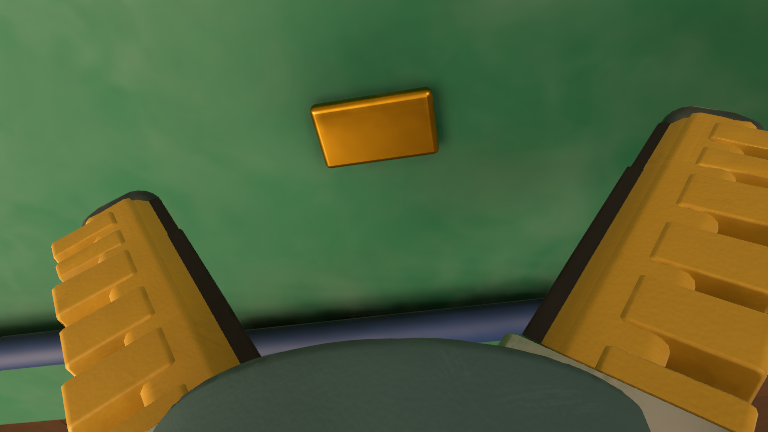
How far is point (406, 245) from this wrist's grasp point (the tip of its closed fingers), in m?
0.081

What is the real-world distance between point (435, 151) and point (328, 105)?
3.9cm

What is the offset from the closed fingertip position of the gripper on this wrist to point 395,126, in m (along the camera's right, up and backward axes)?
(0.000, 0.026, -0.038)

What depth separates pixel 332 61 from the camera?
0.147m

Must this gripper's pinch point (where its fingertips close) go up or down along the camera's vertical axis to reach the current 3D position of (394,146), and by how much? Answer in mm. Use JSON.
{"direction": "up", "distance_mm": 20}

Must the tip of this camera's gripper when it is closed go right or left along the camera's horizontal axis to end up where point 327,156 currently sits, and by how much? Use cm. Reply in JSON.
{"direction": "left", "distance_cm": 2.4}

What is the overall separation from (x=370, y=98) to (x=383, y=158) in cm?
2.2

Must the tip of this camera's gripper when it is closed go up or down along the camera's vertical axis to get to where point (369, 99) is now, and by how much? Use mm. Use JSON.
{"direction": "up", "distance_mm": 34}

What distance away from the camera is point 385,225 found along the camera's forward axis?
190 mm

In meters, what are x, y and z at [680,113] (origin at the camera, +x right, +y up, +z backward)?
(0.060, 0.021, -0.097)

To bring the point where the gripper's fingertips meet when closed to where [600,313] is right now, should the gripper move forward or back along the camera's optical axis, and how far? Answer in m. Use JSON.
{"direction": "back", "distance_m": 0.054}

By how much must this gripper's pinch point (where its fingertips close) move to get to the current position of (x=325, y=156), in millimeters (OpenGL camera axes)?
(-24, 17, -46)

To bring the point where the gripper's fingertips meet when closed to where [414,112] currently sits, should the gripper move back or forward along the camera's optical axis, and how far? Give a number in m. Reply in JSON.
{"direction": "forward", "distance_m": 0.034}

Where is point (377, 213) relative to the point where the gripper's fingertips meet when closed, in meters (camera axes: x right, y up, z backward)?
(-0.007, -0.002, -0.068)

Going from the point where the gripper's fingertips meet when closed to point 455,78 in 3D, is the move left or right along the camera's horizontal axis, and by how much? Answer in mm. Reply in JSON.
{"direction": "right", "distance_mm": 18}

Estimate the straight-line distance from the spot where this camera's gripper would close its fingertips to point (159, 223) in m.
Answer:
0.055

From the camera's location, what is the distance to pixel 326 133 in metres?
0.158

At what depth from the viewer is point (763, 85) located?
5.91 inches

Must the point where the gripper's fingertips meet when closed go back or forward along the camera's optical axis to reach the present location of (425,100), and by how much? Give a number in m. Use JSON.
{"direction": "forward", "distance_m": 0.031}

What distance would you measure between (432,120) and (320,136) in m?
0.037
